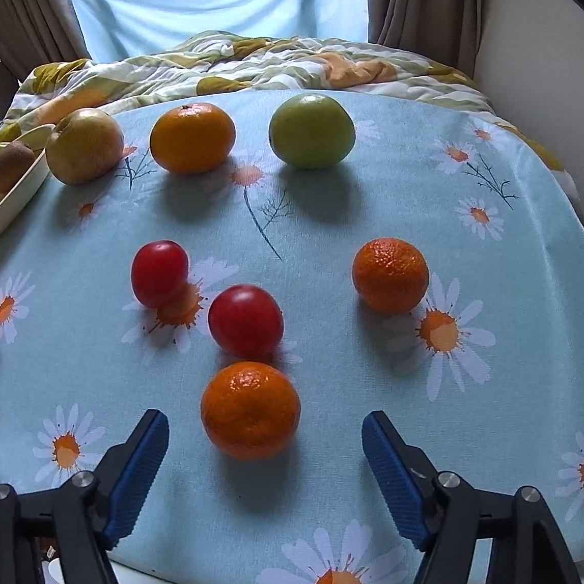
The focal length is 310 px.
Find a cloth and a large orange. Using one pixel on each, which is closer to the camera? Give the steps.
Cloth: at (235, 66), depth ≈ 69.4 cm
Large orange: at (249, 404), depth ≈ 10.5 cm
Comparison: 10.5 < 69.4
Closer: large orange
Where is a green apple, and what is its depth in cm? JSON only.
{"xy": [311, 133], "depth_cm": 15.4}
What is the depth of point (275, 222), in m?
0.17
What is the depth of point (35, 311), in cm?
17.3
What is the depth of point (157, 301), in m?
0.15
